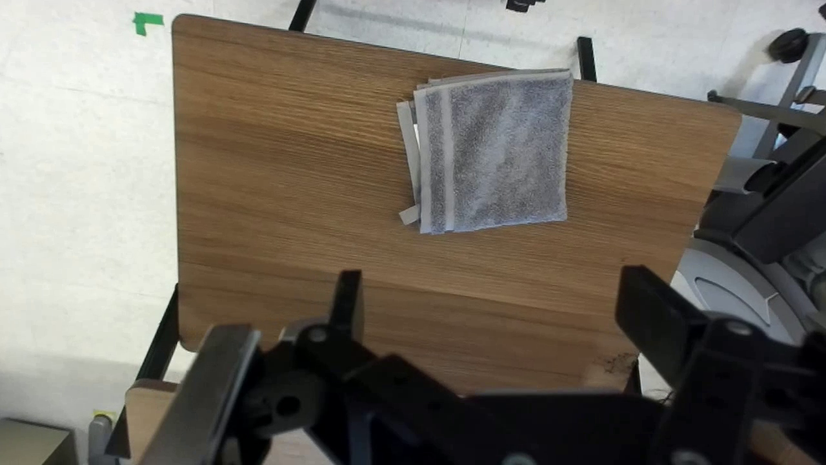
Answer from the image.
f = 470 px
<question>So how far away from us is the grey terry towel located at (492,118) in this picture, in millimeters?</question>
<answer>517 millimeters</answer>
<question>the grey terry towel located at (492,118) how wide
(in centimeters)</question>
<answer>16.3 centimeters</answer>
